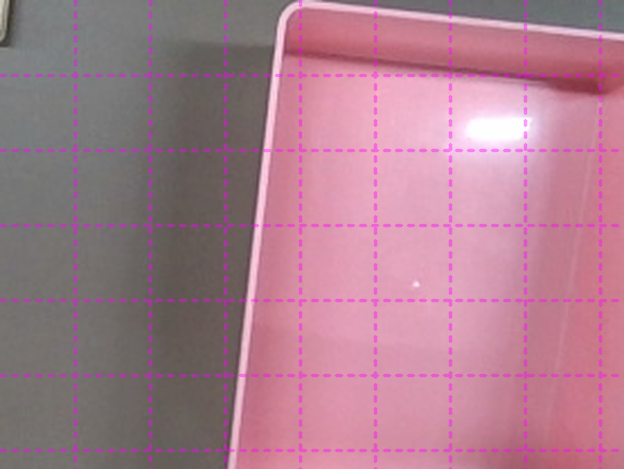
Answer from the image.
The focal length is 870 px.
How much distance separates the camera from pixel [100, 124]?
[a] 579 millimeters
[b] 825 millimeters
[a]

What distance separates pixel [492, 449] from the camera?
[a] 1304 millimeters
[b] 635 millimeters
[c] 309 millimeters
[b]

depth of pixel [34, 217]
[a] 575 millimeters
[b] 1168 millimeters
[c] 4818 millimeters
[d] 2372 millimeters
[a]

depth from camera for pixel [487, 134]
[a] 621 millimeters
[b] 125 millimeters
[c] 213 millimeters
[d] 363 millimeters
[a]

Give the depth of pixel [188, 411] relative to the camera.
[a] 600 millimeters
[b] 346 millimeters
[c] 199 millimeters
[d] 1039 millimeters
[a]

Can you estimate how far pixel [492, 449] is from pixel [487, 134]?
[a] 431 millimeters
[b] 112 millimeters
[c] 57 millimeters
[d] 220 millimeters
[d]

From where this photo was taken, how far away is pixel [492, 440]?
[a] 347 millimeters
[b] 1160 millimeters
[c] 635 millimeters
[c]

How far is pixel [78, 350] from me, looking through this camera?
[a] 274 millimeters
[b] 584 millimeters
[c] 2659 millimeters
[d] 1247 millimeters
[b]

